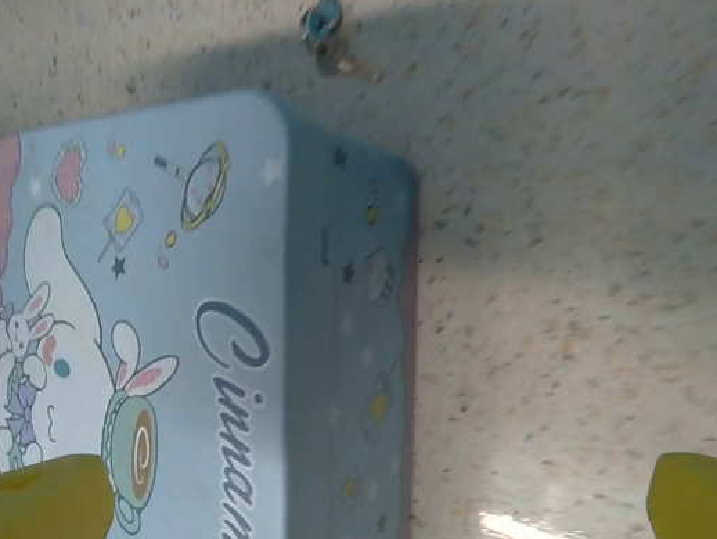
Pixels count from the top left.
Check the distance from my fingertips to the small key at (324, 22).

17.0 cm

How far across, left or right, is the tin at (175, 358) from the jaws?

left 5.0 cm

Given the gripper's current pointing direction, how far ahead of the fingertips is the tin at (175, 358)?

4.3 cm

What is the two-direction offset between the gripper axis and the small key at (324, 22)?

left 1.9 cm; up 6.9 cm

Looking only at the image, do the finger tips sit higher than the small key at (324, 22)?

no

